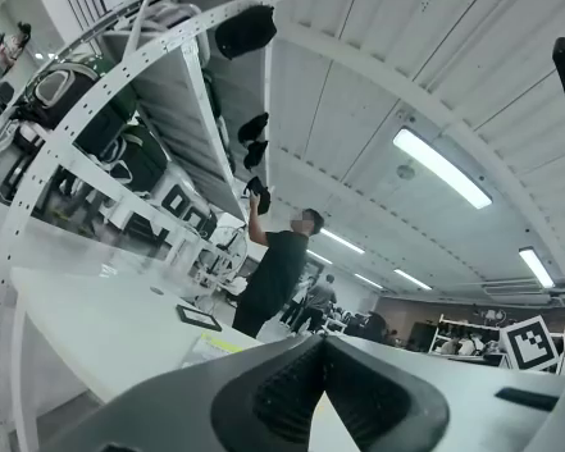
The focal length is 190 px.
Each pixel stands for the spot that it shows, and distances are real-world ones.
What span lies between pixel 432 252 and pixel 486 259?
1.055 metres

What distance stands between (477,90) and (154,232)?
5.855 m

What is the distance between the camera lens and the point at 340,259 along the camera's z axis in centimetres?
505.6

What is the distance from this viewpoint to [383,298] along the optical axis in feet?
17.383

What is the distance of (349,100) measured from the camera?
1.757 m

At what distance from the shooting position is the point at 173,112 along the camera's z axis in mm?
837

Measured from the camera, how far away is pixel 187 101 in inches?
27.69

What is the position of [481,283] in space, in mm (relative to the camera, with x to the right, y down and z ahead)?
(4225, 1205, 2714)

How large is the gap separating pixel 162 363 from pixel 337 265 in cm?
506.2

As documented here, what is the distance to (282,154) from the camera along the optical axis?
10.441ft

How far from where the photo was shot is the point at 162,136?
118.1 centimetres

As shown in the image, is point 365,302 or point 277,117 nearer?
point 277,117

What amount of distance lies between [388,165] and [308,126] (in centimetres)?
117.2

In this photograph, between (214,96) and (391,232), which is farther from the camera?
(391,232)

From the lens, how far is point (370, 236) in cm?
403.0

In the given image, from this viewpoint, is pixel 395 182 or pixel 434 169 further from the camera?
pixel 395 182

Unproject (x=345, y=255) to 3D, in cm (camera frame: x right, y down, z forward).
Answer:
(175.5, 83.1, 520.8)

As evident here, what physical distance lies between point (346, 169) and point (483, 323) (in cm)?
436.5

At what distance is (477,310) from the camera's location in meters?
2.721

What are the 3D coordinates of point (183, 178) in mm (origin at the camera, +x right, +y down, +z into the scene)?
(-558, -268, 1069)

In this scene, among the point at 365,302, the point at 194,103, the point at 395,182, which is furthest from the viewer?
the point at 365,302

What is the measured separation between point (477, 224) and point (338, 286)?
3.888m

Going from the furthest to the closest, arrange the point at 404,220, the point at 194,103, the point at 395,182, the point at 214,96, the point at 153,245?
1. the point at 153,245
2. the point at 404,220
3. the point at 395,182
4. the point at 214,96
5. the point at 194,103
